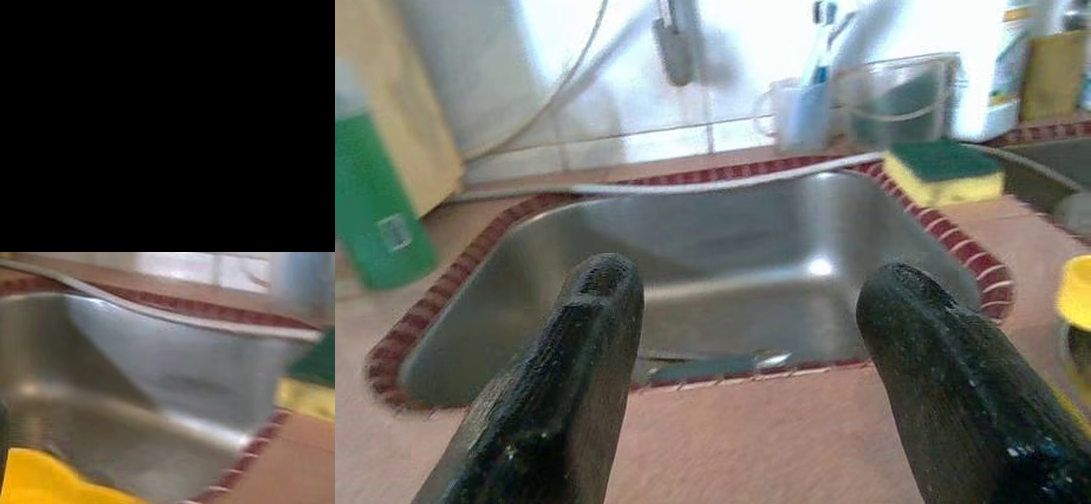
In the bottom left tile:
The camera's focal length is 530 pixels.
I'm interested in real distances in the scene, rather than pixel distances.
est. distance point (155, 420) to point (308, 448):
30.7 centimetres
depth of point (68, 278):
62.6 centimetres
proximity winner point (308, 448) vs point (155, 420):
point (308, 448)
